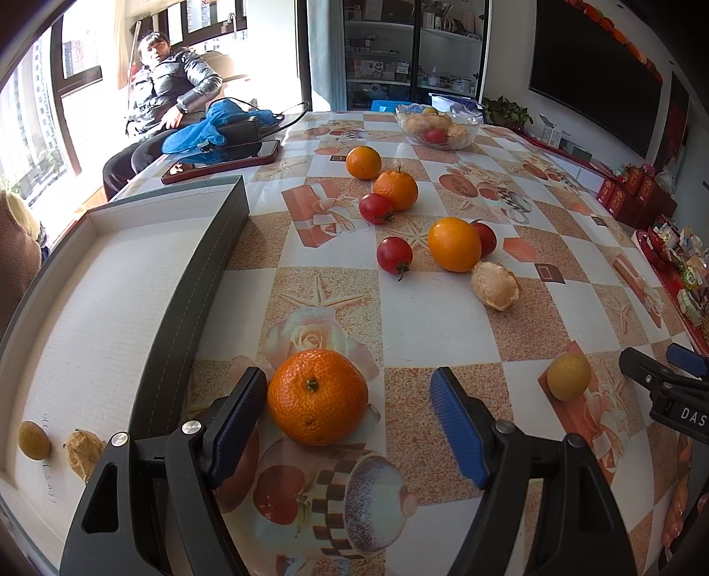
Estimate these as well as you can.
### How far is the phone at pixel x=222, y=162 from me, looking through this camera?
approx. 0.284 m

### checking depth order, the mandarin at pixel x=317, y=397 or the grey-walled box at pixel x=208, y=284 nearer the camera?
the mandarin

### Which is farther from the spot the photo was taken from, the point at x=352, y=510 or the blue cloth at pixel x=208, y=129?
the blue cloth at pixel x=208, y=129

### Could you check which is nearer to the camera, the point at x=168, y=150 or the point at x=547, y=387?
the point at x=547, y=387

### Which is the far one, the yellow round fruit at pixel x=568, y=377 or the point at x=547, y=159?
the point at x=547, y=159

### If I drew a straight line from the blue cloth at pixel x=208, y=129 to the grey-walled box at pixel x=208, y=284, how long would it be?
approx. 0.321 m

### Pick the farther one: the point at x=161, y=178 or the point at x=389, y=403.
the point at x=161, y=178

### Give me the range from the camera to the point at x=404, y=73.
approx. 1.275 m

